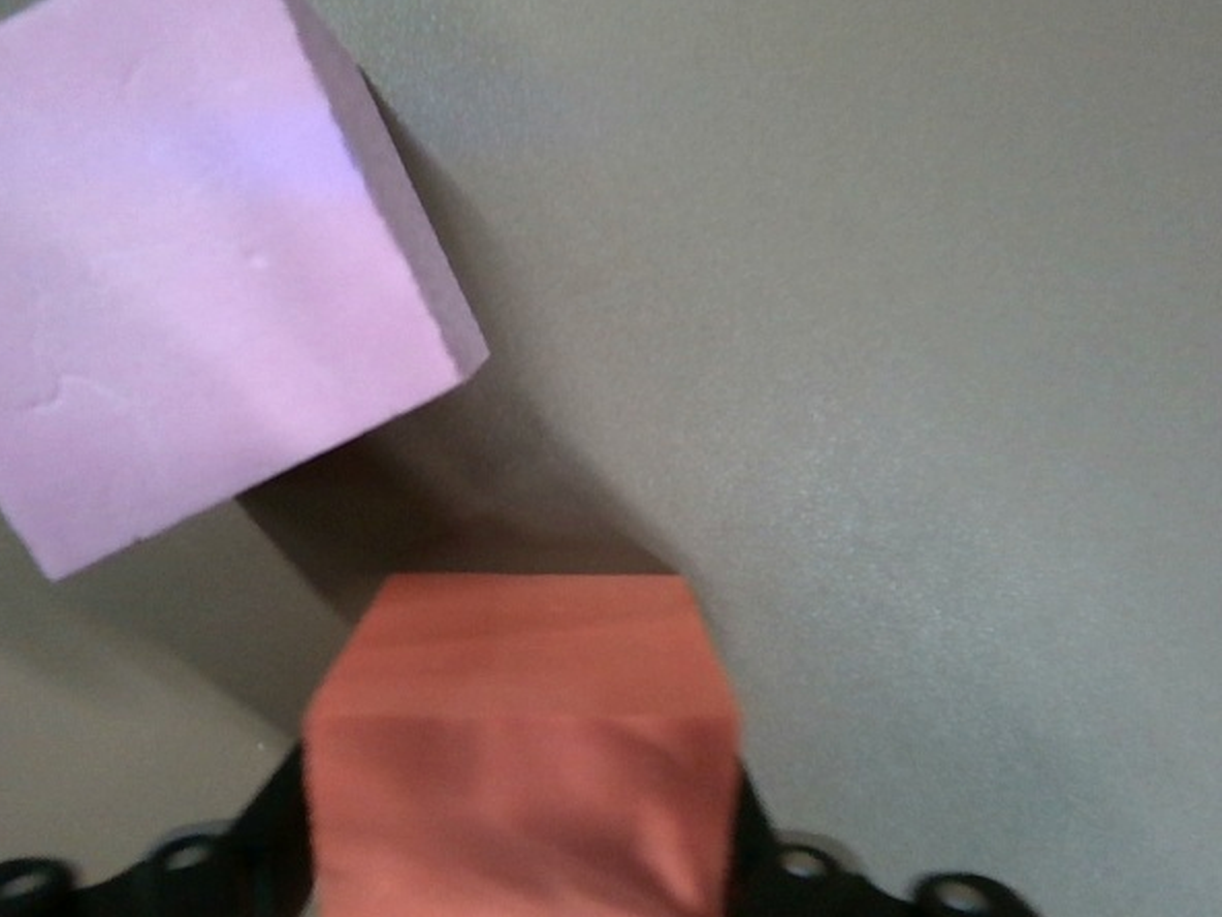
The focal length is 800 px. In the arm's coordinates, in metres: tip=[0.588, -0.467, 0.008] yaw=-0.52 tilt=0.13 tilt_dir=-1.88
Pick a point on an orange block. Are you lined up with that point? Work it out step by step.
Orange block: pixel (521, 767)
Where the gripper would land: (519, 763)
Gap right in the picture ~ 0.004 m
Gap up in the picture ~ 0.038 m
Picture right, in the arm's axes = (cos(yaw), sin(yaw)) = (cos(-0.52), sin(-0.52)) = (0.868, -0.497)
Picture up, in the arm's axes = (-sin(yaw), cos(yaw)) = (0.497, 0.868)
Move = gap right * picture right + gap up * picture up = 0.004 * (0.868, -0.497) + 0.038 * (0.497, 0.868) = (0.022, 0.031) m
Goal = tip + move = (0.588, -0.467) + (0.022, 0.031) = (0.610, -0.436) m
Length of the move = sqrt(0.022**2 + 0.031**2) = 0.038 m
Lined up (within 0.02 m)? 0.038 >= 0.02, so no
